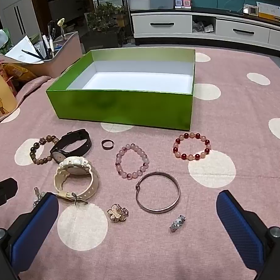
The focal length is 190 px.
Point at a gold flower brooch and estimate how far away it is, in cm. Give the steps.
Location: (118, 213)
Edge pixels: (108, 209), (126, 218)
Apparent span = √((126 − 108)² + (218 − 209)²) = 20 px
Real span ≈ 2.5 cm
Distance = focal length × real span / apparent span = 190 × 2.5 / 20 = 23.8 cm
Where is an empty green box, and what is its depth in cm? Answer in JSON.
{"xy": [122, 107], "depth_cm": 31.5}
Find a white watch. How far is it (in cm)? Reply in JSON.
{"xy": [76, 176], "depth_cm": 27.7}
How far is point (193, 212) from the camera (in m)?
0.218
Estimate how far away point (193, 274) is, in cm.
16.4
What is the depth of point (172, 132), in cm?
31.9
